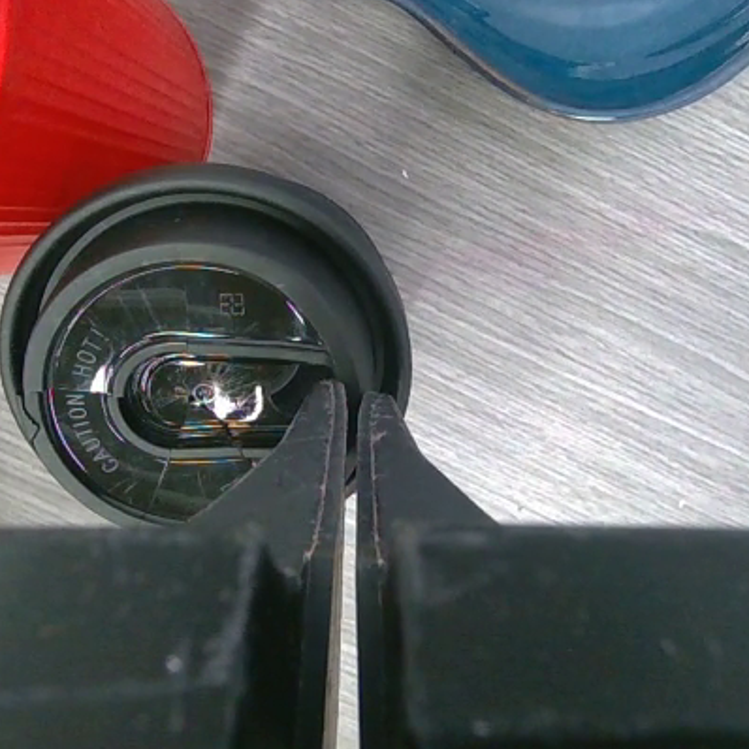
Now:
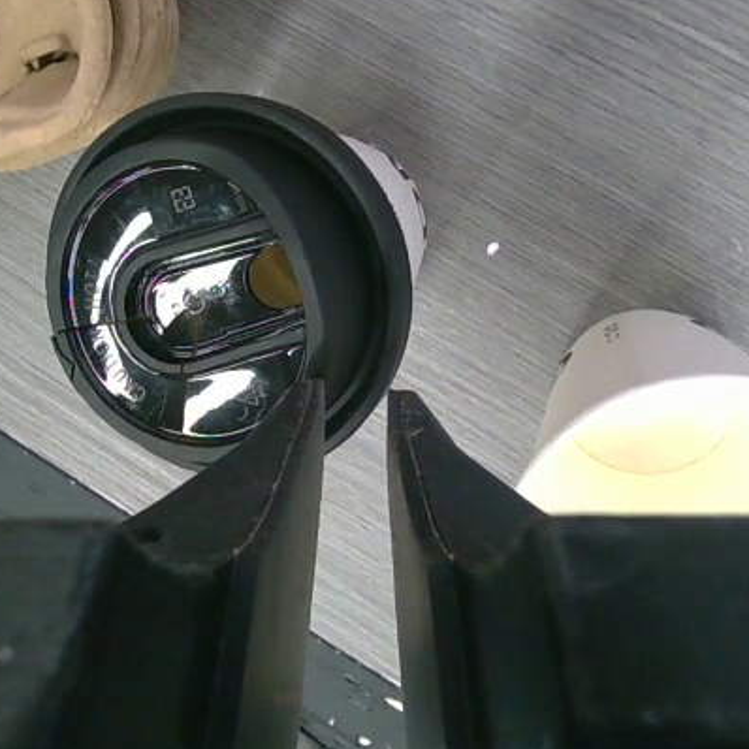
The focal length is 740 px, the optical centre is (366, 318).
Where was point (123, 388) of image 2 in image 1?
moved
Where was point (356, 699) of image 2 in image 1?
out of view
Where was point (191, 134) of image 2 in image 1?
moved
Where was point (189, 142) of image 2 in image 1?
moved
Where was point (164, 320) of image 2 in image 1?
moved
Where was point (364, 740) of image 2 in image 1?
out of view
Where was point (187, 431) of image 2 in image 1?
moved
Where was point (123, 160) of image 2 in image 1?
moved
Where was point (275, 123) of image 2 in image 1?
moved
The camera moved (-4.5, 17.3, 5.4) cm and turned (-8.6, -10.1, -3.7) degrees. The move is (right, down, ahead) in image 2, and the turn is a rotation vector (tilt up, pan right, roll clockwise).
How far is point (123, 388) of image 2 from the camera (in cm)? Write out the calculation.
In image 1: it moved, so can't triangulate
Estimated depth ≈ 16.3 cm
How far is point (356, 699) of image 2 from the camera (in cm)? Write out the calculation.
In image 1: out of view, so can't triangulate
Estimated depth ≈ 33.4 cm
